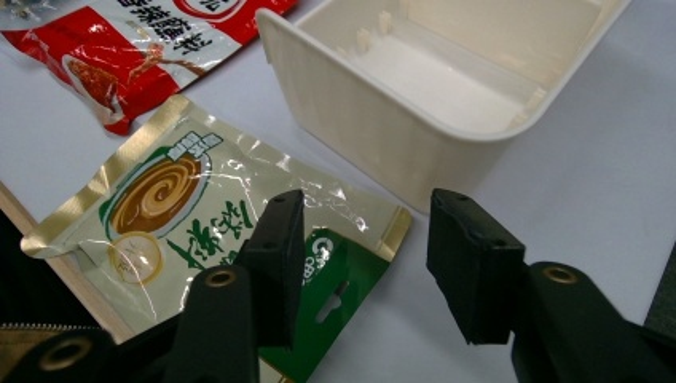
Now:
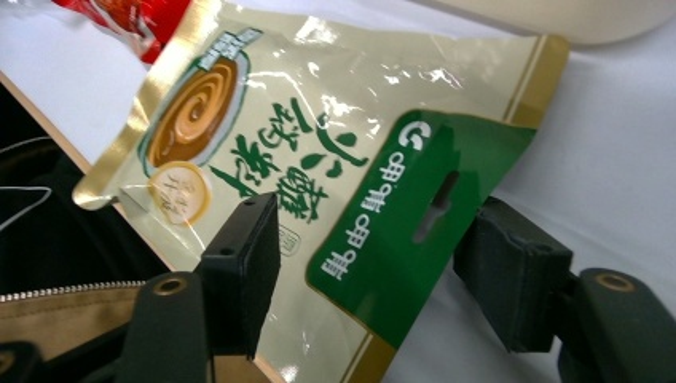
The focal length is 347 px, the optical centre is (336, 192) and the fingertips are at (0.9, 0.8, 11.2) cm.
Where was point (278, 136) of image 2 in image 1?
[226, 226]
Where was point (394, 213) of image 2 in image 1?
[305, 299]
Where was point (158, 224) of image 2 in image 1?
[108, 280]
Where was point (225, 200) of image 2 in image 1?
[176, 268]
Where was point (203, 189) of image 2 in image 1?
[158, 257]
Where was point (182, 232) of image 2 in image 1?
[134, 290]
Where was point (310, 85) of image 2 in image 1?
[255, 193]
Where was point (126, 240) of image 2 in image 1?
[36, 292]
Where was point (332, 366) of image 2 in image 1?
out of view
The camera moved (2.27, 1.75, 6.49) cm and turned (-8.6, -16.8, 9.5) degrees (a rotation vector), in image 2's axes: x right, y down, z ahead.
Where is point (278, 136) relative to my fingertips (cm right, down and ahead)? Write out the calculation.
In image 1: (226, 226)
Lens distortion: small
With the camera's turn undone = (226, 226) rotated by (8.6, 16.8, -9.5) degrees = (334, 182)
Parallax in x = 334 − 278 = 56 px
Pixels from centre = 334 − 336 = -2 px
Depth = (focal length × move right − pixels from centre × move ahead) / parallax = (347 × 2.27 − (-2) × 6.49) / 56 = (787.69 − (-12.98)) / 56 = 800.67 / 56 = 14.3 cm
Right of the camera = (x − centre x) × depth / focal length = (278 − 336) × 14.3 / 347 = -2.4 cm
Down from the camera = (y − centre y) × depth / focal length = (136 − 192) × 14.3 / 347 = -2.3 cm
Offset = (right, down, depth) − fingertips = (-2.4, -2.3, 14.3) − (0.9, 0.8, 11.2) = (-3.3, -3.1, 3.1) cm
Is that point where the fingertips would close? no
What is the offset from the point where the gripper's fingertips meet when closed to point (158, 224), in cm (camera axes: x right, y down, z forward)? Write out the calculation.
In image 1: (108, 280)
Lens distortion: small
With the camera's turn undone = (108, 280) rotated by (8.6, 16.8, -9.5) degrees = (248, 242)
Parallax in x = 248 − 158 = 90 px
Pixels from centre = 248 − 336 = -88 px
Depth = (focal length × move right − pixels from centre × move ahead) / parallax = (347 × 2.27 − (-88) × 6.49) / 90 = (787.69 − (-571.12)) / 90 = 1358.81 / 90 = 15.1 cm
Right of the camera = (x − centre x) × depth / focal length = (158 − 336) × 15.1 / 347 = -7.7 cm
Down from the camera = (y − centre y) × depth / focal length = (224 − 192) × 15.1 / 347 = 1.4 cm
Offset = (right, down, depth) − fingertips = (-7.7, 1.4, 15.1) − (0.9, 0.8, 11.2) = (-8.6, 0.6, 3.9) cm
Is that point where the fingertips would close? no
